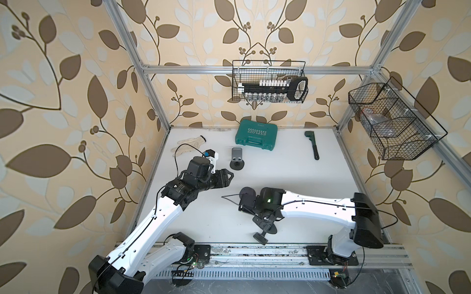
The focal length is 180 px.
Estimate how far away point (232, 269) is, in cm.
72.5
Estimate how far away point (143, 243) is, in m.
0.422
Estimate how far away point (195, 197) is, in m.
0.550
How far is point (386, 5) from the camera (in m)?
0.740
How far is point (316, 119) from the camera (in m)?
1.208
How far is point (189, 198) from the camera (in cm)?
51.2
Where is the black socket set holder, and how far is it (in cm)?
(270, 90), 85.0 cm
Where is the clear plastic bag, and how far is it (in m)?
(382, 126), 0.715 m
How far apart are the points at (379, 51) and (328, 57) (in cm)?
23.3
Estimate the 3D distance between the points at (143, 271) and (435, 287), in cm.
98.4
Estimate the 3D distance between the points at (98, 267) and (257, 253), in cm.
56.7
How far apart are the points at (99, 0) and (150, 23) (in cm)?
17.8
